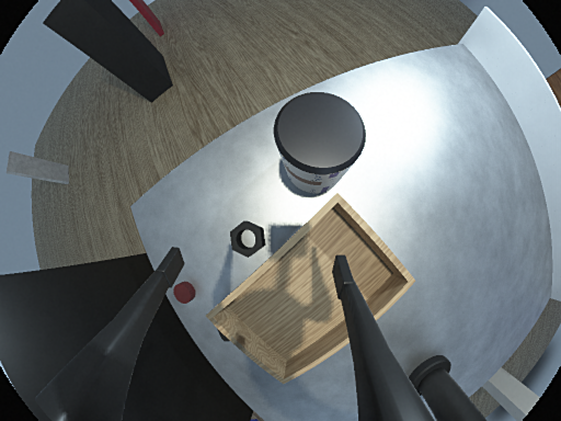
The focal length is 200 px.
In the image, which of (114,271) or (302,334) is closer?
(302,334)

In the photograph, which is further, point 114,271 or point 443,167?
point 114,271

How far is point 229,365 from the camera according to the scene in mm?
248

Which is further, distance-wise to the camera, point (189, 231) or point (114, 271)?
point (114, 271)

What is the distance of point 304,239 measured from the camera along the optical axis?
24.3cm

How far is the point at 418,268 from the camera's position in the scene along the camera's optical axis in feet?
0.735

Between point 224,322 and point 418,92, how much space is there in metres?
0.449

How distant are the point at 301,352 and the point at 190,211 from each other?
25.8cm

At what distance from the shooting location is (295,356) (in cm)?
23.0

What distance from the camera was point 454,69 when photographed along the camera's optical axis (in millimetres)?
223

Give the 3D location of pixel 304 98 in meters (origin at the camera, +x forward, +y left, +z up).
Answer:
(0.143, -0.019, 0.091)

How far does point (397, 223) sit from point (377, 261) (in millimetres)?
57

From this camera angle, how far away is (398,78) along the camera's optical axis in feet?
0.785

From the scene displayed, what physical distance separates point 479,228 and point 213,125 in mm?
1368

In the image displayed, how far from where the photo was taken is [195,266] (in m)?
0.262

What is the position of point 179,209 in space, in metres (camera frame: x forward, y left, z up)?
(0.270, 0.150, 0.001)

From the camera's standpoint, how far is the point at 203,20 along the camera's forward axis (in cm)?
129.6
